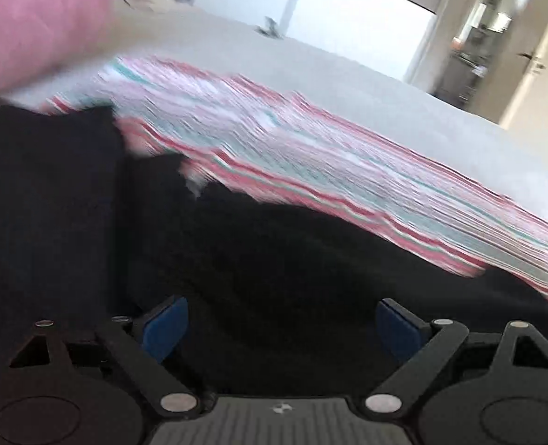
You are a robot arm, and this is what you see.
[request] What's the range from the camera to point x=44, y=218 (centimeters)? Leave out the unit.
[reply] 22.6
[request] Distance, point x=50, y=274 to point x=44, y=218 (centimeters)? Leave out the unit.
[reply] 5.3
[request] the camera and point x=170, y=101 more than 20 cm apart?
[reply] Yes.
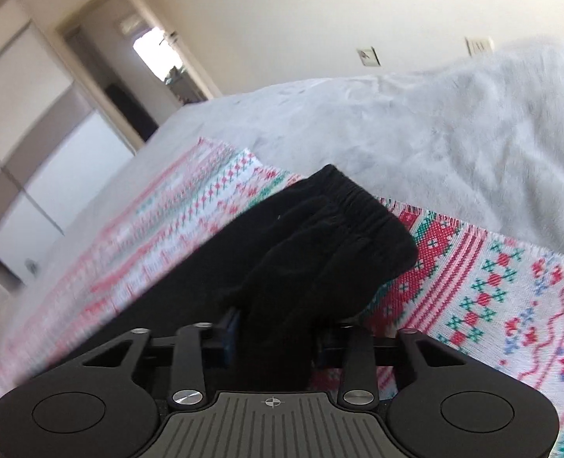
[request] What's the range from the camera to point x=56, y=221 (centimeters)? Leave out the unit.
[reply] 172.3
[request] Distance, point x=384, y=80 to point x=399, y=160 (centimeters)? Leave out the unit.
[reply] 15.0
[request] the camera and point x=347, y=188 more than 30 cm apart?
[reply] No.
